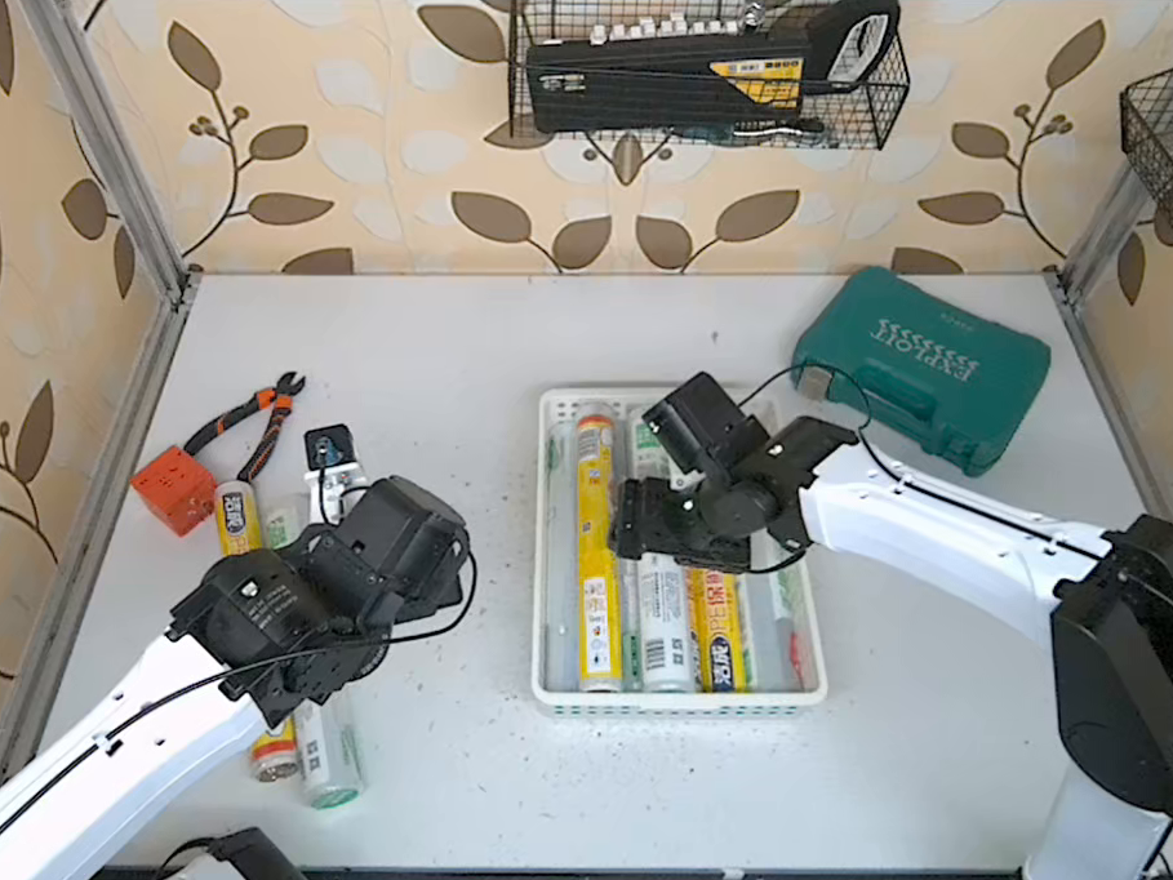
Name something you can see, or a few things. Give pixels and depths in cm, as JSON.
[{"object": "yellow red-end wrap roll", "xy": [275, 755], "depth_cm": 82.5}, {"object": "green plastic tool case", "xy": [884, 341], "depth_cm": 109.6}, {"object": "red black pliers", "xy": [279, 399], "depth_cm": 109.1}, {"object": "orange red cube", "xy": [173, 487], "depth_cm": 96.9}]
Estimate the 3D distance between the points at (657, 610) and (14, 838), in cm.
53.6
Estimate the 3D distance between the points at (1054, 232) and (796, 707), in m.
0.736
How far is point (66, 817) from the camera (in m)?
0.432
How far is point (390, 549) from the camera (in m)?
0.545
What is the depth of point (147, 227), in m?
1.186
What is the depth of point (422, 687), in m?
0.896
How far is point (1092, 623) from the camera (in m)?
0.463
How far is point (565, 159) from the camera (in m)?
1.129
